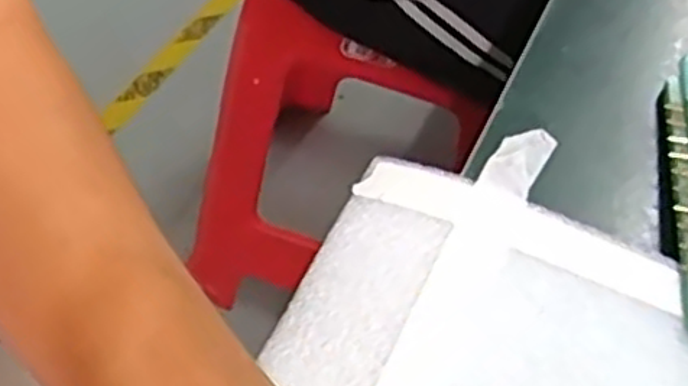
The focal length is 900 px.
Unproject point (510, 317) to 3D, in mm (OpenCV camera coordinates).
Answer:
(54, 41, 297)

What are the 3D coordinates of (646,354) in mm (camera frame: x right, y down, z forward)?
(97, 52, 295)

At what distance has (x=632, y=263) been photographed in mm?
320

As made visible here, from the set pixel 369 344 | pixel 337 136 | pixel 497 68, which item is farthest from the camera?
pixel 337 136

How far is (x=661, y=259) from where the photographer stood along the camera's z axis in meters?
0.323

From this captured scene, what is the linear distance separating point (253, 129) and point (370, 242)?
65.1 cm

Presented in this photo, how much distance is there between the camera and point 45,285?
239mm

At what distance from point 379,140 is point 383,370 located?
1168 mm

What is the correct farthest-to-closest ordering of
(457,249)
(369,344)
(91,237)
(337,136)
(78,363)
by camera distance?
(337,136), (457,249), (369,344), (91,237), (78,363)

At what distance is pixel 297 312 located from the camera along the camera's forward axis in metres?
0.296

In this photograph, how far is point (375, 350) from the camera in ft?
0.929

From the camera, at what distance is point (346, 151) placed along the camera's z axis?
1473 mm

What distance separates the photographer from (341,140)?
4.864 ft

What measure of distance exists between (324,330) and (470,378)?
4.8 centimetres

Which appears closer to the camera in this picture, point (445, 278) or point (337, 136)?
point (445, 278)

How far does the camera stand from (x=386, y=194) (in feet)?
1.088

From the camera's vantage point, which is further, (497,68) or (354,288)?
(497,68)

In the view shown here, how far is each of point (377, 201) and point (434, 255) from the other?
3.1 cm

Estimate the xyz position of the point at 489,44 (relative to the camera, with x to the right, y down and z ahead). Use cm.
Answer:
(12.2, -12.5, 77.0)

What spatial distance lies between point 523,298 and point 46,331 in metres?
0.153

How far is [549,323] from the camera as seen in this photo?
0.297 metres

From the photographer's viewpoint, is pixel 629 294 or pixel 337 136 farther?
pixel 337 136

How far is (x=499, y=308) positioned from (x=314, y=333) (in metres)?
0.061
